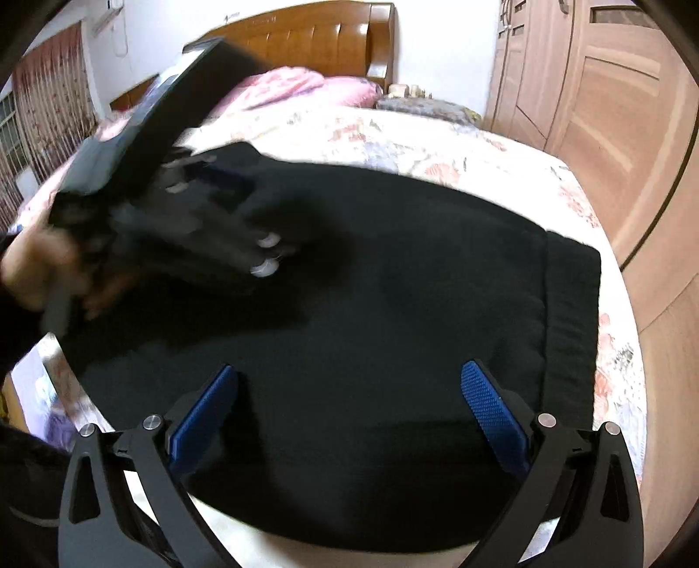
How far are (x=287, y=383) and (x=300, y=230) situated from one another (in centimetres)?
10.5

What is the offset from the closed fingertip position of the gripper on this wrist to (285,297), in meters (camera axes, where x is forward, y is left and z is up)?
(0.015, 0.037, 0.032)

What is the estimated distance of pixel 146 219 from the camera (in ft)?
0.301

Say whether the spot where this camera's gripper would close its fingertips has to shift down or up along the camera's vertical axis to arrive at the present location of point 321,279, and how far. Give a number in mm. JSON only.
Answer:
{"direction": "up", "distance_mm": 42}

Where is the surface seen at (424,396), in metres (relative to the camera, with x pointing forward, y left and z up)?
(0.109, -0.032, -0.047)

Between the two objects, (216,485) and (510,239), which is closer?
(216,485)

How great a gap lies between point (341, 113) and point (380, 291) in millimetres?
406

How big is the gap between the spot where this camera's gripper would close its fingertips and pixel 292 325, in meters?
0.037

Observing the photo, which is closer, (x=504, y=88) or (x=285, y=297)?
(x=285, y=297)

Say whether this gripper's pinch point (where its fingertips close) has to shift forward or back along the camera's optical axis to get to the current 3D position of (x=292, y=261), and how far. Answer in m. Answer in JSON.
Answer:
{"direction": "forward", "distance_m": 0.031}

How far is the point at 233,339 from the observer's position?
129 millimetres

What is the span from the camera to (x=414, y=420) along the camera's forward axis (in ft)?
0.337

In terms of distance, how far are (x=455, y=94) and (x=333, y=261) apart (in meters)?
1.730

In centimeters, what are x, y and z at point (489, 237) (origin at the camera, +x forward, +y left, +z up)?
(16.1, -9.2, 3.5)

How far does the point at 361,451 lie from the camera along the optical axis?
0.315ft

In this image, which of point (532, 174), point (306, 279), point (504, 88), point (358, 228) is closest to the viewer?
point (306, 279)

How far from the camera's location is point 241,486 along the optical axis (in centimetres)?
8.4

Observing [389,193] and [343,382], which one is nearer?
[343,382]

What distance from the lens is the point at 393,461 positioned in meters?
0.092

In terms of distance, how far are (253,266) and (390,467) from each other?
0.363 feet

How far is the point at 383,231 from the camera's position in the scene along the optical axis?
174 millimetres

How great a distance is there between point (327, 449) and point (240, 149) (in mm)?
293

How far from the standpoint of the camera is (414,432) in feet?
0.325

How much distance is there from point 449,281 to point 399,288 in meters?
0.029

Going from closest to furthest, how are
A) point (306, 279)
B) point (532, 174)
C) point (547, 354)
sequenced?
point (547, 354) < point (306, 279) < point (532, 174)

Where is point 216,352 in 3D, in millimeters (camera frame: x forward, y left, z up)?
(124, 69, -32)

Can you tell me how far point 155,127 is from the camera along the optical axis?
71 mm
